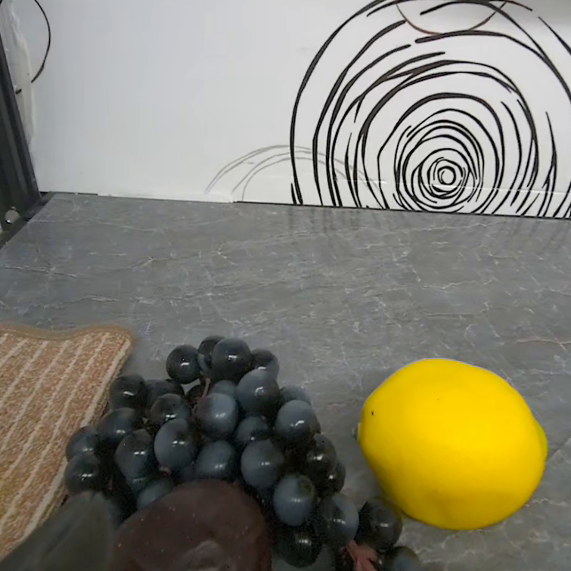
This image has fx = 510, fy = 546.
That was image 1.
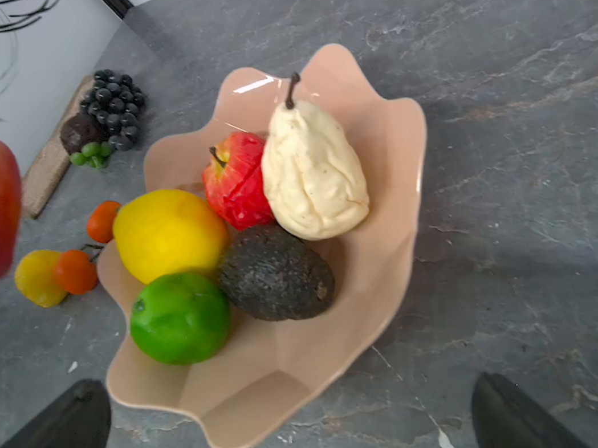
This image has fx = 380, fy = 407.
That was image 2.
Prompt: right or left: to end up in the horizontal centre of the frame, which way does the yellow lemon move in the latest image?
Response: right

